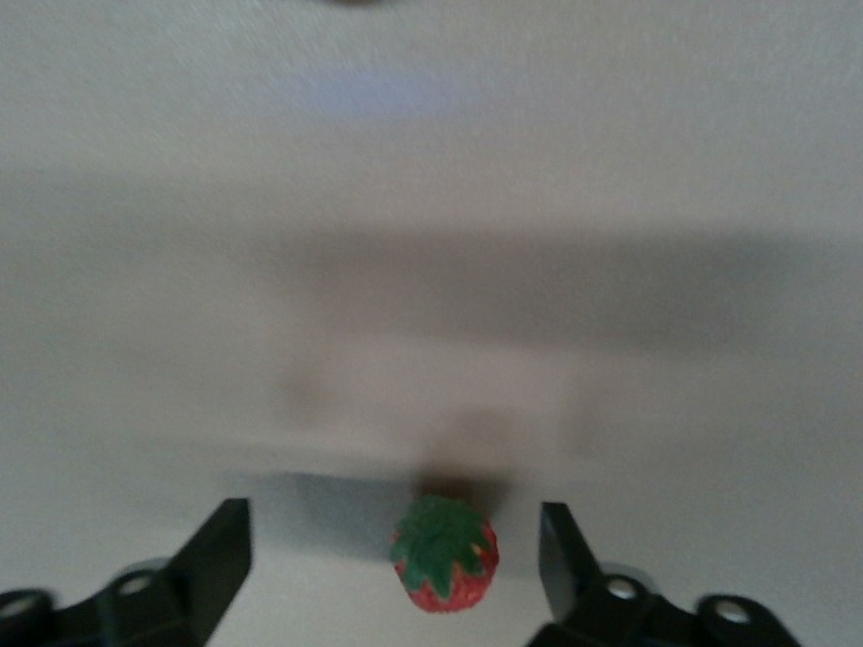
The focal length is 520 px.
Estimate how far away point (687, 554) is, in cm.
16.3
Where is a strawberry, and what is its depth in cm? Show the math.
Pixel: (445, 542)
Opposite edges: (423, 608), (463, 502)
Span in pixels = √((463 − 423)² + (608 − 502)²) = 113 px
Real span ≈ 3.0 cm
Distance = focal length × real span / span in pixels = 520 × 3.0 / 113 = 13.8 cm
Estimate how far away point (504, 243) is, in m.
0.13
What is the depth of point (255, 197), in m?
0.13
